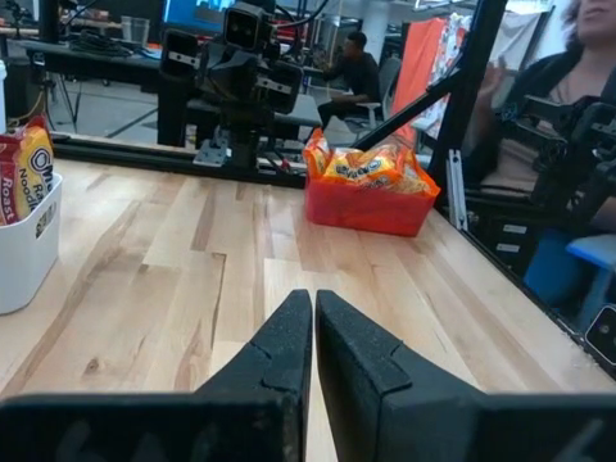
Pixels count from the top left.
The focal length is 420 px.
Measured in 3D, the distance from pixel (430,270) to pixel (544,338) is 145 millimetres.
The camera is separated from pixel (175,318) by 356 millimetres.
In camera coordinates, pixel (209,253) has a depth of 474 millimetres.
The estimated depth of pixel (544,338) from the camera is 439 millimetres.
